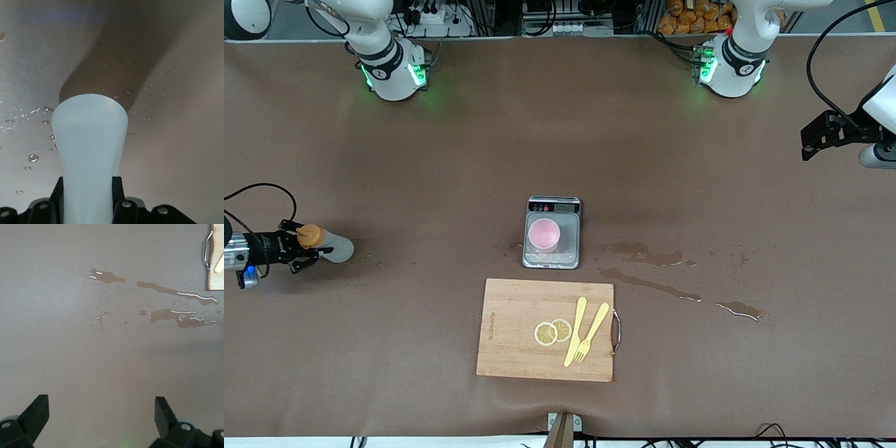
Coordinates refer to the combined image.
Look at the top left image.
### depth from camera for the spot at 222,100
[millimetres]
Roughly 218 mm

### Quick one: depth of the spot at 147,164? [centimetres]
Roughly 29.5 cm

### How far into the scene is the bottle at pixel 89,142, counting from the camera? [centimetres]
Roughly 15.2 cm

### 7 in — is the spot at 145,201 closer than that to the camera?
No

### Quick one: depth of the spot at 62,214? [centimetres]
Roughly 12.8 cm

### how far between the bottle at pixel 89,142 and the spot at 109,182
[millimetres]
Roughly 31 mm

